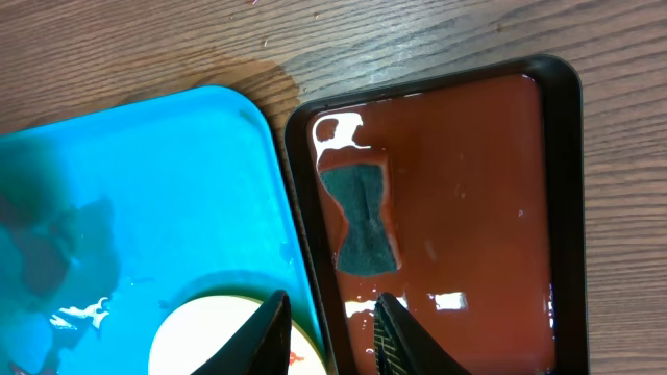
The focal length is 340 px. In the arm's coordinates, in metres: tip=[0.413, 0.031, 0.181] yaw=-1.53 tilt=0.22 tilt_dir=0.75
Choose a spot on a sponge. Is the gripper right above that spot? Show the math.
Sponge: at (355, 181)
Spot straight below the gripper: (363, 179)
Error right in the picture ≈ -0.005 m
Error up in the picture ≈ -0.002 m
Picture right, in the arm's axes = (cos(yaw), sin(yaw)) = (cos(-1.53), sin(-1.53)) = (0.041, -0.999)
Picture up, in the arm's axes = (-sin(yaw), cos(yaw)) = (0.999, 0.041)
Move = error right × picture right + error up × picture up = -0.005 × (0.041, -0.999) + (-0.002) × (0.999, 0.041) = (-0.002, 0.005) m
Target = tip + move = (0.413, 0.031) + (-0.002, 0.005) = (0.411, 0.036) m
Length of the move = √((-0.002)² + 0.005²) = 0.005 m
Lined up (within 0.02 m)? 0.005 < 0.02, so yes
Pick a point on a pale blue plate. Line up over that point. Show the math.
Pale blue plate: at (147, 224)
Spot straight below the gripper: (363, 179)
Error right in the picture ≈ -0.204 m
Error up in the picture ≈ -0.060 m
Picture right, in the arm's axes = (cos(yaw), sin(yaw)) = (cos(-1.53), sin(-1.53)) = (0.041, -0.999)
Picture up, in the arm's axes = (-sin(yaw), cos(yaw)) = (0.999, 0.041)
Move = error right × picture right + error up × picture up = -0.204 × (0.041, -0.999) + (-0.060) × (0.999, 0.041) = (-0.068, 0.201) m
Target = tip + move = (0.413, 0.031) + (-0.068, 0.201) = (0.345, 0.232) m
Length of the move = √((-0.068)² + 0.201²) = 0.212 m
Lined up before the move (within 0.02 m)? 0.212 ≥ 0.02, so no
